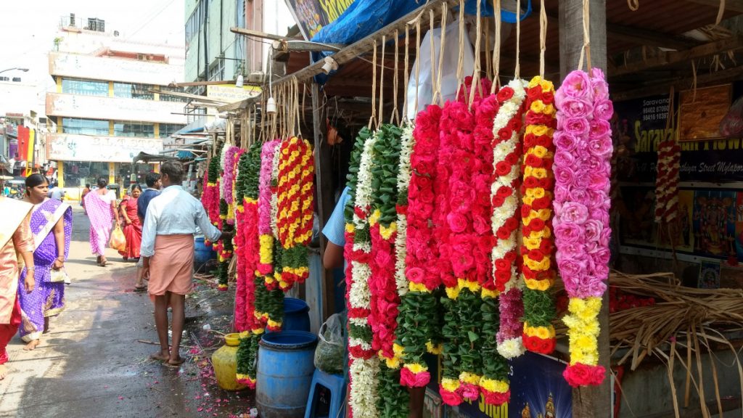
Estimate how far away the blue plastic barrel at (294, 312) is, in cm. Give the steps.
Edges: (296, 298), (296, 330)
Actual size ≈ 31.2 cm
Size in the image = 330 - 298 = 32 px
Focal length ≈ 520 px
Distance = focal length * actual size / size in the image = 520 * 31.2 / 32 = 507.0 cm
